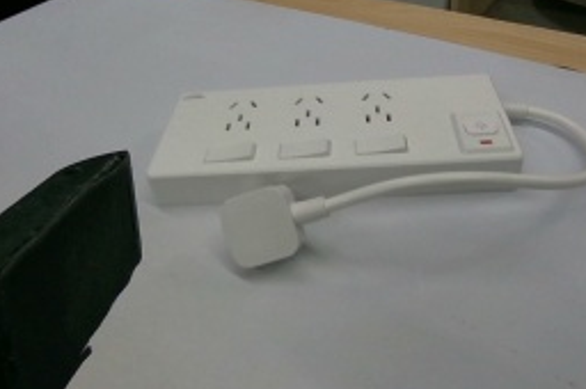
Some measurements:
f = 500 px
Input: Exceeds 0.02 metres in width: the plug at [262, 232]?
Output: yep
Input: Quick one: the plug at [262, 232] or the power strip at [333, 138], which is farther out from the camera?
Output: The power strip is more distant.
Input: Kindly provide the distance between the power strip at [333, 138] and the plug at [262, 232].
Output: Around 7.6 centimetres, point to point.
